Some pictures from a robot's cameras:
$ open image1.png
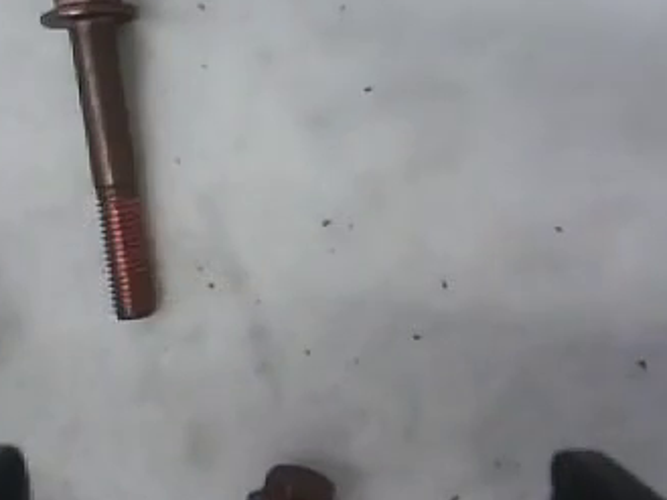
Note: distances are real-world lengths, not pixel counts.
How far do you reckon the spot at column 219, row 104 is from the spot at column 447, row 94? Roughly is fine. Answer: 51 mm
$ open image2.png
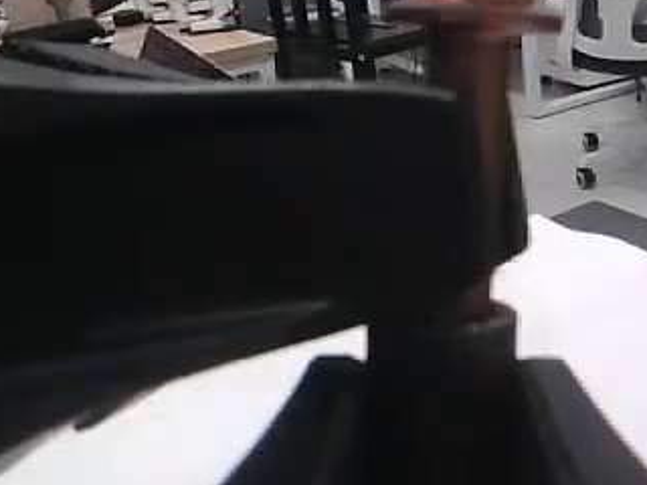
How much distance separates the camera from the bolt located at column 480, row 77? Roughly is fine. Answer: 109 mm
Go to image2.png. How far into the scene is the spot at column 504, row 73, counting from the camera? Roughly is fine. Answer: 112 mm
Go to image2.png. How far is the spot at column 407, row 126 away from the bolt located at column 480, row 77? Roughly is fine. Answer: 10 mm
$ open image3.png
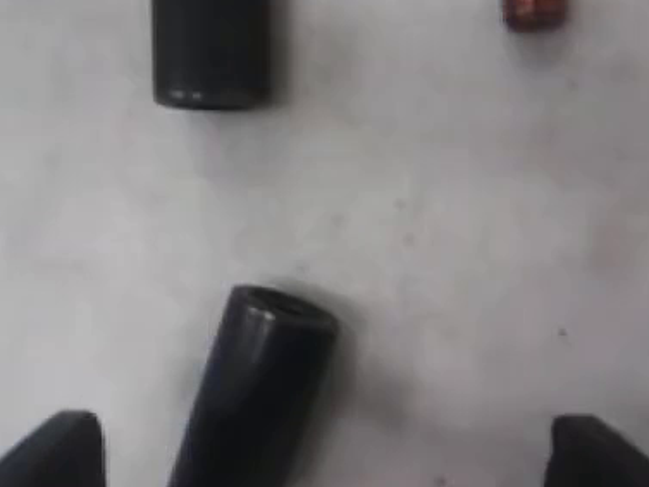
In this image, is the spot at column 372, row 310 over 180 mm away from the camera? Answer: nope
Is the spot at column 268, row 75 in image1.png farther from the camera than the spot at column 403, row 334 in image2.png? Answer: yep
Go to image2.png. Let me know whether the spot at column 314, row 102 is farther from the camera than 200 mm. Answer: nope
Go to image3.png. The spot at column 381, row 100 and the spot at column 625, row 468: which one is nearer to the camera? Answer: the spot at column 625, row 468
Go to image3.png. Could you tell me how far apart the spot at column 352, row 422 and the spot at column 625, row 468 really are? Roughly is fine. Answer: 49 mm
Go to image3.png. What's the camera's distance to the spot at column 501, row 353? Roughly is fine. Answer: 131 mm
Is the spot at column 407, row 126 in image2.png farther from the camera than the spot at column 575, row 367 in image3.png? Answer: nope
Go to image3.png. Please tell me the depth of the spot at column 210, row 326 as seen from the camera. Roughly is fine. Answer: 142 mm
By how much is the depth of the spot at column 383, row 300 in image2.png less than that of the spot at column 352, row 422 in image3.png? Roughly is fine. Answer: 26 mm
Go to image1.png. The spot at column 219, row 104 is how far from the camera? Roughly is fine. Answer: 223 mm
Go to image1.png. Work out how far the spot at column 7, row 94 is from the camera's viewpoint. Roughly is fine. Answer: 224 mm
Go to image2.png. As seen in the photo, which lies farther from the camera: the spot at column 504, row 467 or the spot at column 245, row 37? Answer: the spot at column 245, row 37
